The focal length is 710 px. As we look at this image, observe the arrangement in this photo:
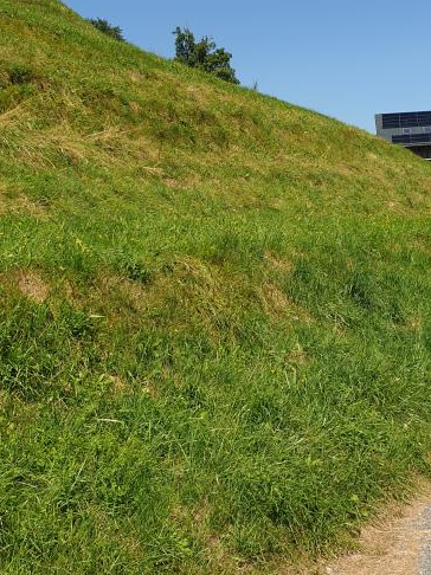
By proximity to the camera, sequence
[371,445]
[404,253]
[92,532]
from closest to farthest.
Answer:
[92,532]
[371,445]
[404,253]

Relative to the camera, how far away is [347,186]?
778 inches

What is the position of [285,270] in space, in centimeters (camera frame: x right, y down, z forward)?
(103, -26, 1041)

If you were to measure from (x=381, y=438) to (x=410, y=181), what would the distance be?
17.7 metres

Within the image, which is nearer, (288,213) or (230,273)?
(230,273)

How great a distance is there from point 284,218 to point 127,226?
462cm

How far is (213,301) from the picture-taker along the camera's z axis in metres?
8.79

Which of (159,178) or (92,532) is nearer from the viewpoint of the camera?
(92,532)

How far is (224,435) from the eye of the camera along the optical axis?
6404 mm

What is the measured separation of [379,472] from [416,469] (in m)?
0.59

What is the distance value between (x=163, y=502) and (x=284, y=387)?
8.10ft

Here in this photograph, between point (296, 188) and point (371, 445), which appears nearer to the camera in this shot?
point (371, 445)

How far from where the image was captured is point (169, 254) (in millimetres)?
9254

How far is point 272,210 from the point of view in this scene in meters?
15.2

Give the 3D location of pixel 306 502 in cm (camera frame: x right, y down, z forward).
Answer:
(74, 172, 604)

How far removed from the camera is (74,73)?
59.6 feet

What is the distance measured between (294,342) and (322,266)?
262cm

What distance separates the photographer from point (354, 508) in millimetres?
6294

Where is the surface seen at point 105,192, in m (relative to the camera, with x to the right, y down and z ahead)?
(-1.94, -1.71, 12.68)

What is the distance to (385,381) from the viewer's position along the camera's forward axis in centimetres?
838

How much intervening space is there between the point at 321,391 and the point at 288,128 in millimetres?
16594

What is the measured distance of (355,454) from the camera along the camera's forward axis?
6812mm

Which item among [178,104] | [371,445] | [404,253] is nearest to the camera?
[371,445]
